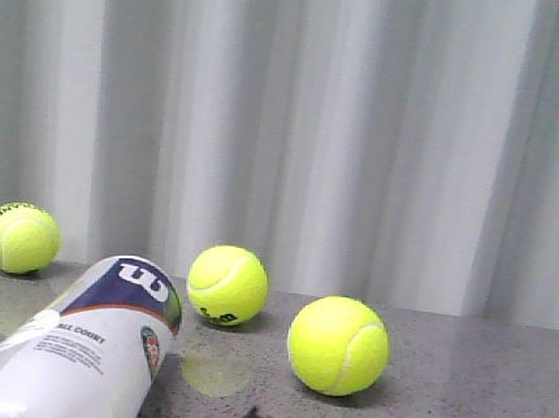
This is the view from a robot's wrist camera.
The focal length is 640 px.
Determine the physical width of the plain yellow ball at (338, 339). Answer: 6.6 cm
please estimate depth for the plain yellow ball at (338, 339) Answer: 40.3 cm
